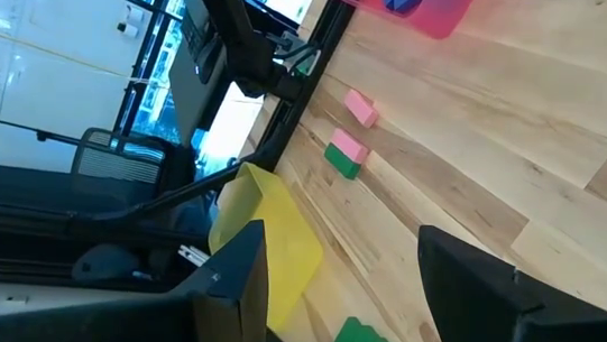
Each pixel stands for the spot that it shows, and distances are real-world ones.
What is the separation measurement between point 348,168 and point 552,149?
26.0 centimetres

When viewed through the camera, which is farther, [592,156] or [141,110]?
[141,110]

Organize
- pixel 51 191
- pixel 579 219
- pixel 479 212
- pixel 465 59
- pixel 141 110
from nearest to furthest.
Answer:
pixel 579 219
pixel 479 212
pixel 465 59
pixel 51 191
pixel 141 110

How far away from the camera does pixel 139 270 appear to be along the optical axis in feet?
6.871

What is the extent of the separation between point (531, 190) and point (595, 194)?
0.049m

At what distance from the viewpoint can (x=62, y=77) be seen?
111.43 inches

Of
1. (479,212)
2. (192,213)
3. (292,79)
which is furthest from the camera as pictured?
(192,213)

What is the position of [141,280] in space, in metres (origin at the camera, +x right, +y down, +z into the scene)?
(-0.912, 0.626, 2.124)

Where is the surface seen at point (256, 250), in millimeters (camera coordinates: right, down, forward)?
(-11, 19, 88)

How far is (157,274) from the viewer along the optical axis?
213.7cm

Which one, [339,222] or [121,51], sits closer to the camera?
[339,222]

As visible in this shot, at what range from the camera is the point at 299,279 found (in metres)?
0.534

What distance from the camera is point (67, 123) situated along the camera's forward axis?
2.991 m

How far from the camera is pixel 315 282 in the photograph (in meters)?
0.529

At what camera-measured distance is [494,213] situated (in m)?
0.331

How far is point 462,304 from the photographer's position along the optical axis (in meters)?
0.076

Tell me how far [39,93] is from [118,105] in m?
0.509

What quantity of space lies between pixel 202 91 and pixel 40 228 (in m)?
0.556

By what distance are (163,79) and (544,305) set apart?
319.8 cm

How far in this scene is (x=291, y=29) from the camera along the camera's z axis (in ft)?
3.286

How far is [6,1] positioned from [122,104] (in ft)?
2.964

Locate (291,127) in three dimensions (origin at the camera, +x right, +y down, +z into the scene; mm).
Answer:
(-22, -82, 694)

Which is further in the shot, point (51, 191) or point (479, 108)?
point (51, 191)
